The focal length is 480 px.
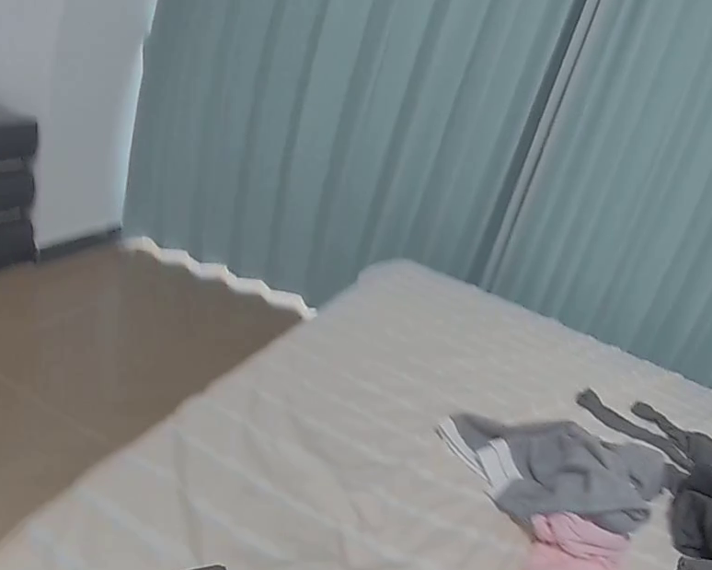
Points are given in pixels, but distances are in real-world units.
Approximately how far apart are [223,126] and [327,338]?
1264mm

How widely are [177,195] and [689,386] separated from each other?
207.0 centimetres

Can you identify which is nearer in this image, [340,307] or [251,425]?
[251,425]

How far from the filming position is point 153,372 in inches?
55.63

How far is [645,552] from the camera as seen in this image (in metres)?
0.551

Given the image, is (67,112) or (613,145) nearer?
(613,145)

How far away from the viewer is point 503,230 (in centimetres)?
162.2

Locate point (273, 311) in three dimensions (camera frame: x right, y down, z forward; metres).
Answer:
(-0.337, 0.105, 1.961)

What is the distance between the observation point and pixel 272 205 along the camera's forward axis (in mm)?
1900

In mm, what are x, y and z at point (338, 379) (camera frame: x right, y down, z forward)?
(-32, 162, 817)

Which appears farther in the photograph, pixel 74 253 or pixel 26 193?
pixel 74 253

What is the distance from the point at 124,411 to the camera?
123.9cm

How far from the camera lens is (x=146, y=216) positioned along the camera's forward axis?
2089 millimetres

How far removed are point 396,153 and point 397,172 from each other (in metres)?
0.069

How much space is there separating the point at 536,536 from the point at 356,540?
0.247m

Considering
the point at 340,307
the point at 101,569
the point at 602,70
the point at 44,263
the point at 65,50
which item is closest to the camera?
the point at 101,569

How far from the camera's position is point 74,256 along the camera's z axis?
1934mm

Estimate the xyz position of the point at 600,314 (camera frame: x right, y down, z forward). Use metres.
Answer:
(0.893, 0.097, 1.600)

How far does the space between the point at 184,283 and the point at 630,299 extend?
1766mm

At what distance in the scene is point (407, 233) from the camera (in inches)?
69.37

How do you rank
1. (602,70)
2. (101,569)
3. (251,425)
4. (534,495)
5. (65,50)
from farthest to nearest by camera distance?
(65,50)
(602,70)
(251,425)
(534,495)
(101,569)

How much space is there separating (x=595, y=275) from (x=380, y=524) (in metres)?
1.372

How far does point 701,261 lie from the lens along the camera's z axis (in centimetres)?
142.0
